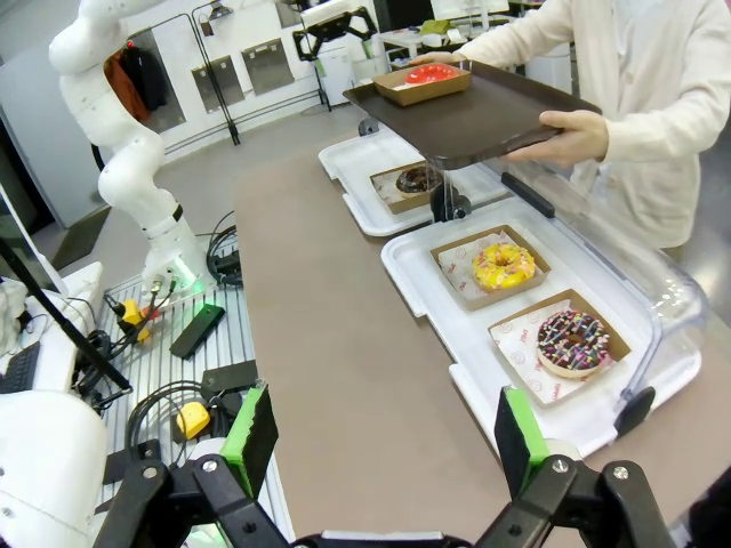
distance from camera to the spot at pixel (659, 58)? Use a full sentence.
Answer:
The distance from the camera to the spot at pixel (659, 58) comes out to 452 mm.
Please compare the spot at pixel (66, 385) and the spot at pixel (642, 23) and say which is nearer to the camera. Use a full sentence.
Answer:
In this photo, of the spot at pixel (66, 385) and the spot at pixel (642, 23), the one closer to the camera is the spot at pixel (642, 23).
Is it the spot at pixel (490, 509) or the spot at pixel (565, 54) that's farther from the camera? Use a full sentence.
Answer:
Of the two, the spot at pixel (490, 509) and the spot at pixel (565, 54), the farther is the spot at pixel (565, 54).
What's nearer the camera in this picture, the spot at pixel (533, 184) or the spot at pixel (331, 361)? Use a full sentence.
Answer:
Looking at the spot at pixel (533, 184) and the spot at pixel (331, 361), what sits nearer the lens is the spot at pixel (533, 184).
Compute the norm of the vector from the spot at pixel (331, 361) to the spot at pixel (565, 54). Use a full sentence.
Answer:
The actual distance between the spot at pixel (331, 361) and the spot at pixel (565, 54) is close to 3320 mm.
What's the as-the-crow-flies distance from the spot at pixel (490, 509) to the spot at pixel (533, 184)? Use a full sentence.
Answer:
A straight line from the spot at pixel (490, 509) to the spot at pixel (533, 184) would be 366 mm long.
